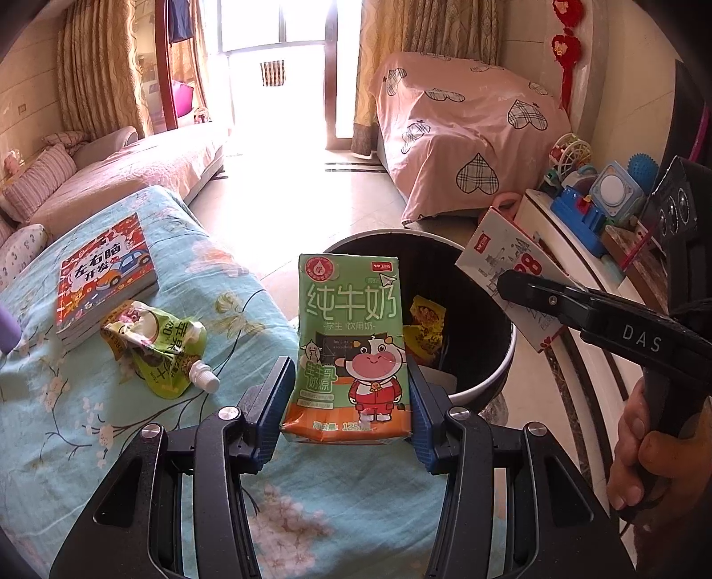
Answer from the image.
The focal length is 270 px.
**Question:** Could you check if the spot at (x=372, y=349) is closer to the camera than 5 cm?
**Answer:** No

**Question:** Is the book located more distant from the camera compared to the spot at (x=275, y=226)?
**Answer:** No

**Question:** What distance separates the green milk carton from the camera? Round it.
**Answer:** 11 cm

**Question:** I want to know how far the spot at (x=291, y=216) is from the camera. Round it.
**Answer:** 128 cm

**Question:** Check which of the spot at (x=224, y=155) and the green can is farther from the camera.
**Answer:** I don't see any green can in this image.

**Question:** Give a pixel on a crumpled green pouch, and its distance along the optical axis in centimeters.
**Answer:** (x=160, y=352), 19 cm

